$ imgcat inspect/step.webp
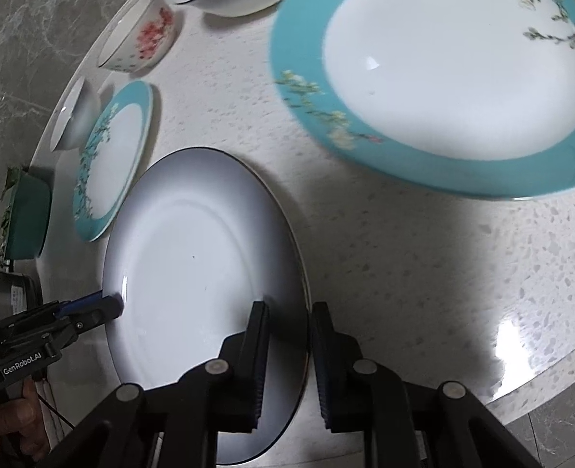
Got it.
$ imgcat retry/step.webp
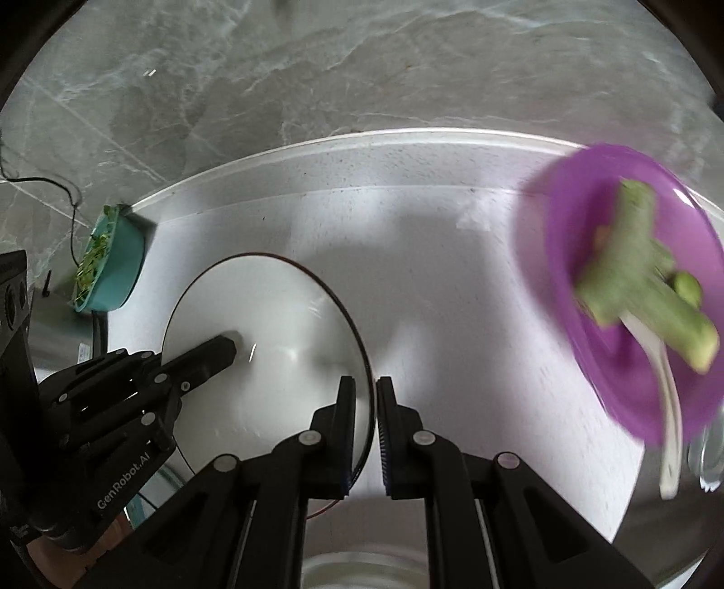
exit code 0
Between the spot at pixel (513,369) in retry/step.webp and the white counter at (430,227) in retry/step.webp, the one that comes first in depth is the spot at pixel (513,369) in retry/step.webp.
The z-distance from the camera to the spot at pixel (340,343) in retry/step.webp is 0.143 metres.
